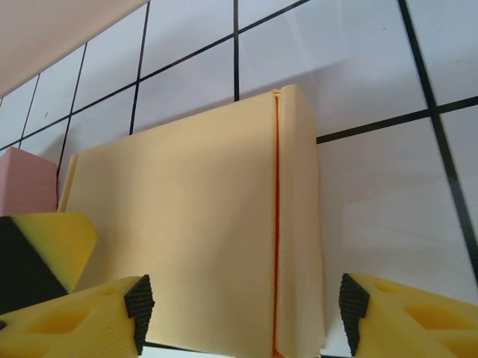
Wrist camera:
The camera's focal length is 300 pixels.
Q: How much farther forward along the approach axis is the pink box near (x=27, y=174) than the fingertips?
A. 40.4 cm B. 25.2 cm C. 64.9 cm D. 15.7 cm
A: D.
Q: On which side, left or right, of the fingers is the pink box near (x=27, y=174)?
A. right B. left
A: B.
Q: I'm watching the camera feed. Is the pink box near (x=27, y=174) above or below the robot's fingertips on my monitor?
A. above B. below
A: A.
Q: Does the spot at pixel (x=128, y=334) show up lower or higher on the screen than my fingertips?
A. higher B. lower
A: B.
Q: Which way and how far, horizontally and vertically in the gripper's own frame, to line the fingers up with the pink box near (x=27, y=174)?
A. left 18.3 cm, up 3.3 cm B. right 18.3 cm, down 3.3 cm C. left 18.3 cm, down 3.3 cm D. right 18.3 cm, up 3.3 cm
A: C.
